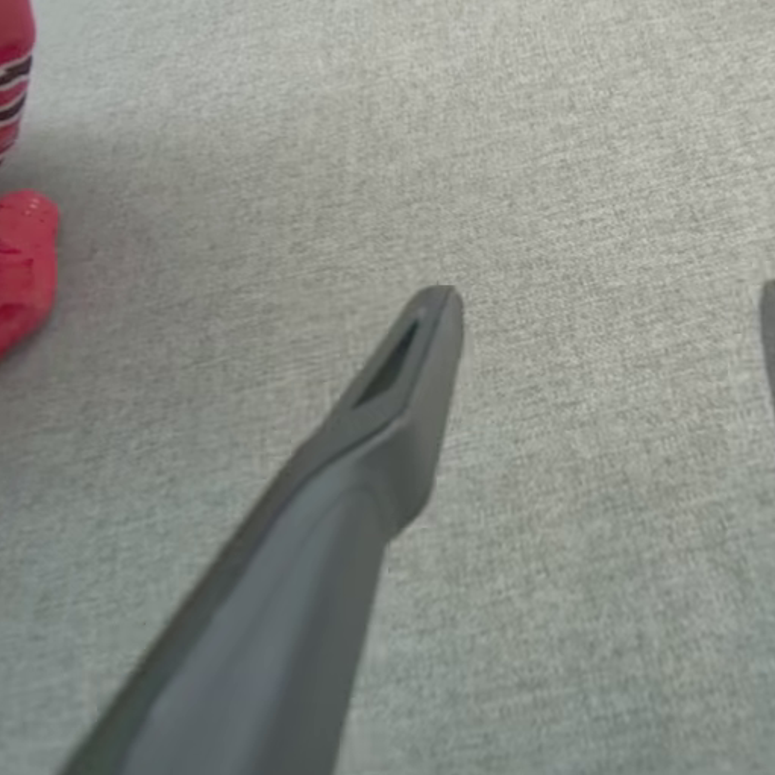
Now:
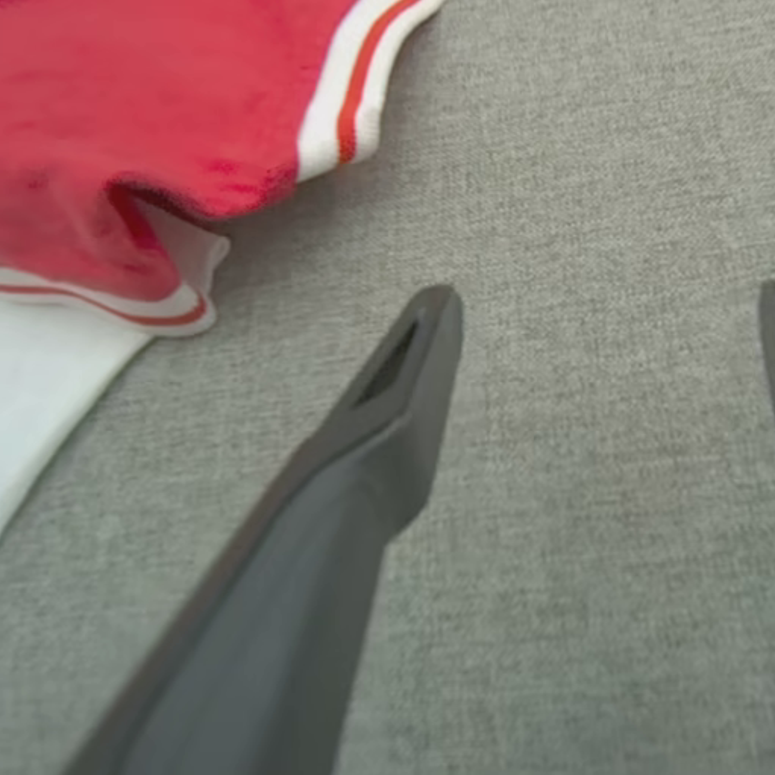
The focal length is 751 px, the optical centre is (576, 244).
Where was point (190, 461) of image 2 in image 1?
[59, 729]
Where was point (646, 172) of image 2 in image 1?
[506, 381]
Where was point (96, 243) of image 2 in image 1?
moved
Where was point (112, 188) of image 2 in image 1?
moved
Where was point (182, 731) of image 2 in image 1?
on the gripper
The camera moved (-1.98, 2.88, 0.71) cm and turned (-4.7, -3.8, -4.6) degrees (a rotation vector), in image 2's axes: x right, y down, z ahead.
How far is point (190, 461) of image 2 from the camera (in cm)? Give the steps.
Same point in image 1: (59, 729)
Lens distortion: too large to triangulate
Depth by eye: about 13.5 cm
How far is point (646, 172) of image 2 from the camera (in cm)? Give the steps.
Same point in image 1: (506, 381)
Lens distortion: small
Without the rotation = (506, 381) rotated by (4.7, 3.8, 4.6) degrees = (548, 314)
Disparity in y = 314 - 172 = 142 px
Pixels from centre = 314 - 244 = 70 px
Depth = (focal length * move down - pixels from centre * move ahead) / disparity = (751 * 2.88 - 70 * 0.71) / 142 = (2162.88 - 49.7) / 142 = 2113.18 / 142 = 14.9 cm
